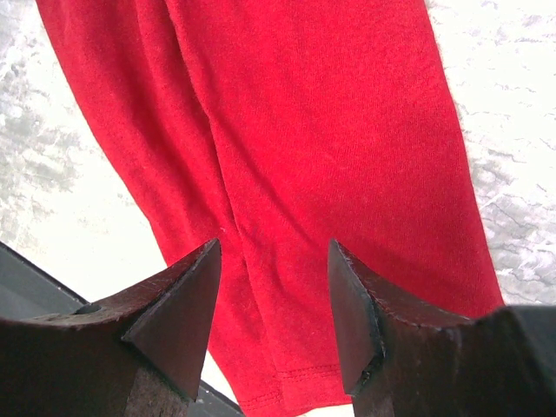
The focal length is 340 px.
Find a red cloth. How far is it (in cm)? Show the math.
Location: (274, 128)
Endpoints: (146, 214), (458, 124)
Size in pixels = sqrt((458 - 146)^2 + (214 - 124)^2) = 325 px
Physical size ≈ 19.5 cm
Distance = focal length * physical size / size in pixels = 340 * 19.5 / 325 = 20.4 cm
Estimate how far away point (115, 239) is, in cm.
25.9
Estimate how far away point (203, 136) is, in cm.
20.1
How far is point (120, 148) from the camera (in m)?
0.21
